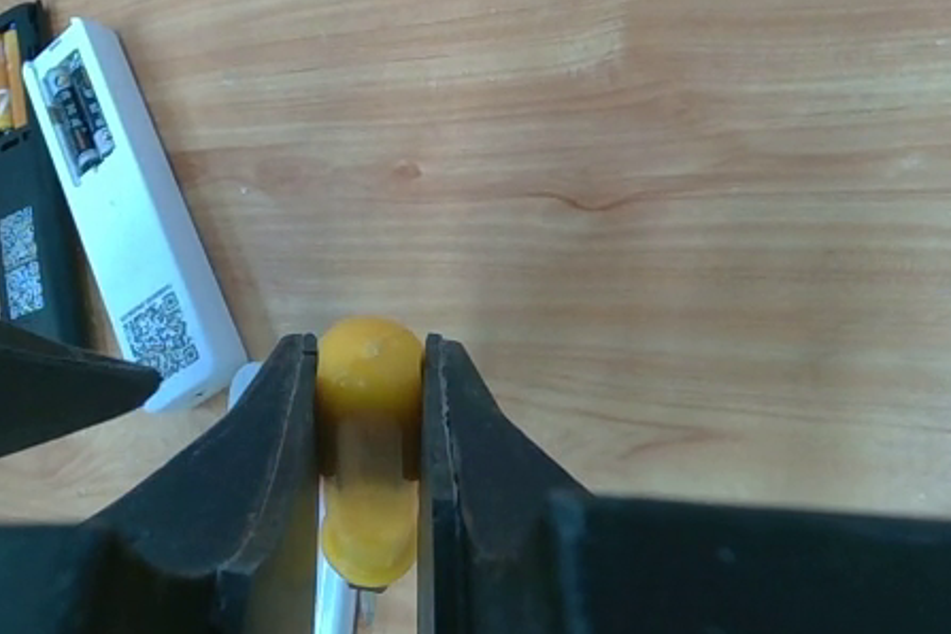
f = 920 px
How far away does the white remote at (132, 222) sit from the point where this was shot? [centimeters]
The depth is 31.5 centimeters.

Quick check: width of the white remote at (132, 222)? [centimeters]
About 4.0 centimeters across.

